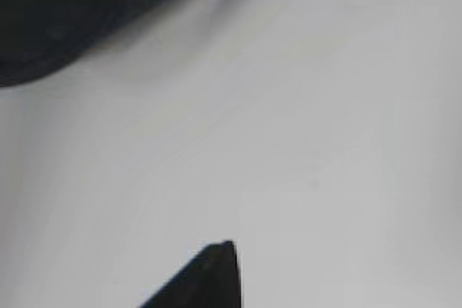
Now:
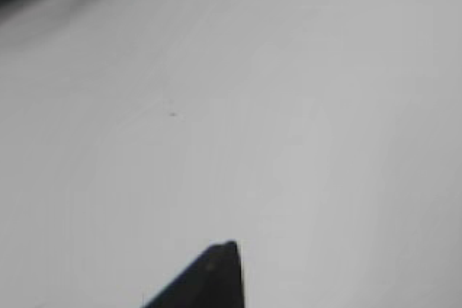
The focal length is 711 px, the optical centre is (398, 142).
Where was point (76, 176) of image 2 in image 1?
hidden
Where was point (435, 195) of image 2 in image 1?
out of view
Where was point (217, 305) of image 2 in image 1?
on the gripper
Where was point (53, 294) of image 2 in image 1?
out of view
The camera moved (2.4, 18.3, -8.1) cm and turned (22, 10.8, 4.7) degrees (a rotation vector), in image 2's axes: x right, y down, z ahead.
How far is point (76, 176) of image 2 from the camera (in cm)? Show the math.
Same point in image 1: hidden, so can't triangulate
Depth ≈ 38.5 cm
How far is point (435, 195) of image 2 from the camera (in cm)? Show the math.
Same point in image 1: out of view, so can't triangulate
Depth ≈ 38.3 cm
